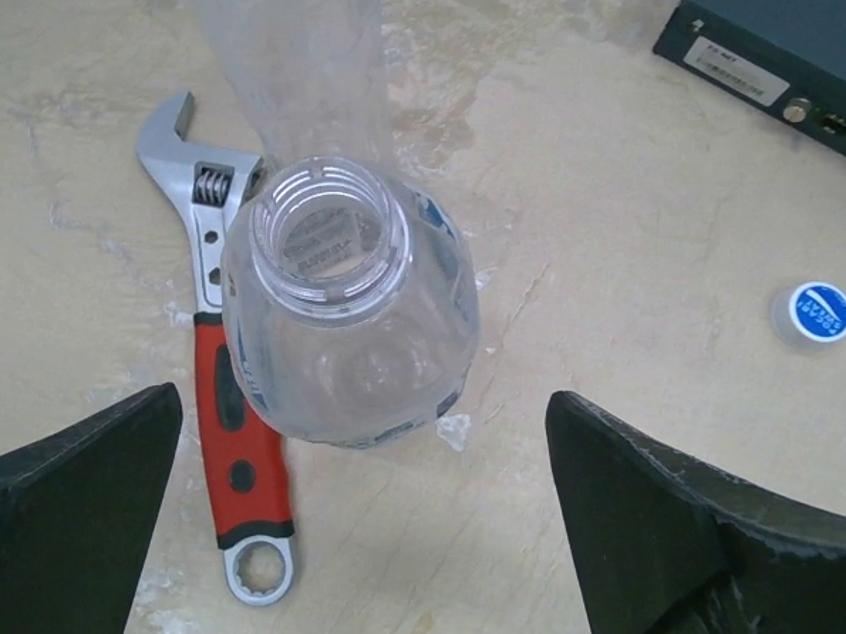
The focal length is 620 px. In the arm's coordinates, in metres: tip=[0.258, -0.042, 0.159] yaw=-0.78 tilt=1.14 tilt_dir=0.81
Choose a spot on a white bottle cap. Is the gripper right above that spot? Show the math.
White bottle cap: at (812, 307)
Where the gripper would land: (361, 401)
Error right in the picture ≈ 0.198 m
Error up in the picture ≈ 0.060 m
Picture right, in the arm's axes = (cos(yaw), sin(yaw)) = (cos(-0.78), sin(-0.78)) = (0.711, -0.703)
Picture up, in the arm's axes = (-sin(yaw), cos(yaw)) = (0.703, 0.711)
Move = error right × picture right + error up × picture up = 0.198 × (0.711, -0.703) + 0.060 × (0.703, 0.711) = (0.183, -0.097) m
Goal = tip + move = (0.258, -0.042) + (0.183, -0.097) = (0.441, -0.139) m
Length of the move = √(0.183² + (-0.097)²) = 0.207 m
Lined up (within 0.02 m)? 0.207 ≥ 0.02, so no
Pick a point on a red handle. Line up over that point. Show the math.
Red handle: at (239, 442)
Where the gripper would land: (361, 401)
Error right in the picture ≈ -0.065 m
Error up in the picture ≈ -0.001 m
Picture right, in the arm's axes = (cos(yaw), sin(yaw)) = (cos(-0.78), sin(-0.78)) = (0.711, -0.703)
Picture up, in the arm's axes = (-sin(yaw), cos(yaw)) = (0.703, 0.711)
Move = error right × picture right + error up × picture up = -0.065 × (0.711, -0.703) + (-0.001) × (0.703, 0.711) = (-0.047, 0.045) m
Goal = tip + move = (0.258, -0.042) + (-0.047, 0.045) = (0.211, 0.003) m
Length of the move = √((-0.047)² + 0.045²) = 0.065 m
Lined up to begin with (within 0.02 m)? 0.065 ≥ 0.02, so no
